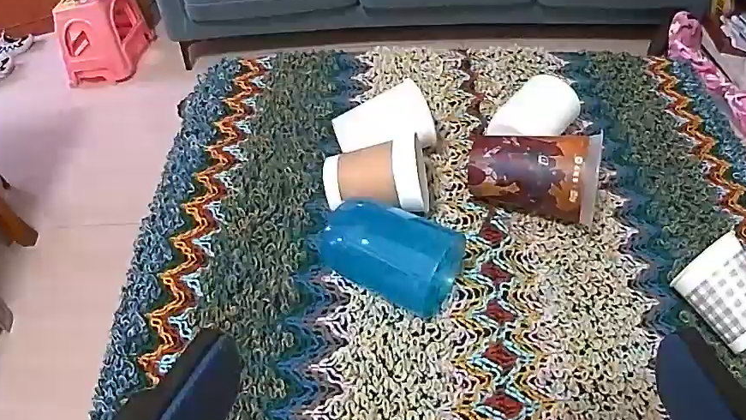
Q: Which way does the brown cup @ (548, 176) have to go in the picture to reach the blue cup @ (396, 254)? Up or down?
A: down
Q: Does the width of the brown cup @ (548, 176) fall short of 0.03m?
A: no
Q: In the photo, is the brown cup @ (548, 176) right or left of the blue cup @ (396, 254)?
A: right
